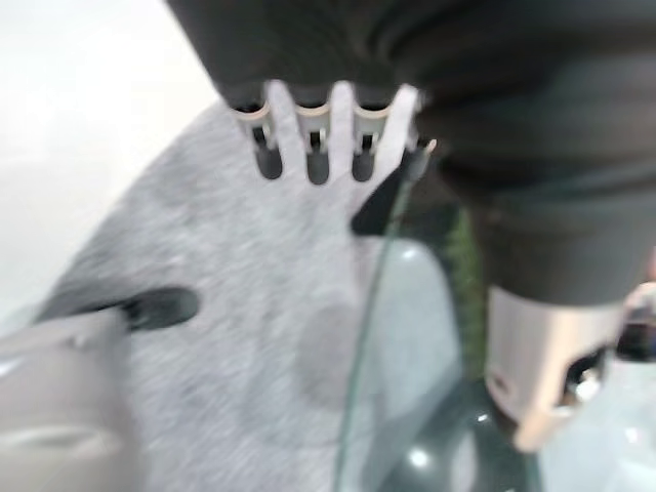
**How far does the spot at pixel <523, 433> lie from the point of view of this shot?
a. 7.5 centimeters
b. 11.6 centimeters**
a. 7.5 centimeters

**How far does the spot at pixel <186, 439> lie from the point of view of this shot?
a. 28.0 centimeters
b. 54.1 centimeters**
b. 54.1 centimeters

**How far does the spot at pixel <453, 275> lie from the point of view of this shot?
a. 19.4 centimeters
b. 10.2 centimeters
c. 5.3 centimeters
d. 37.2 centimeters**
d. 37.2 centimeters

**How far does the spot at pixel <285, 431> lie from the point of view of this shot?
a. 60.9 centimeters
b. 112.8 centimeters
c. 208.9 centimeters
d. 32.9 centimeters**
a. 60.9 centimeters

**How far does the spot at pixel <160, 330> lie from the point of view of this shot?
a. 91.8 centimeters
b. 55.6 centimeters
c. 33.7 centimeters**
b. 55.6 centimeters

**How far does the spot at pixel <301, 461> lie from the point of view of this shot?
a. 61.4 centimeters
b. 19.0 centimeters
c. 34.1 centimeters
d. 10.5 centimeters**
a. 61.4 centimeters

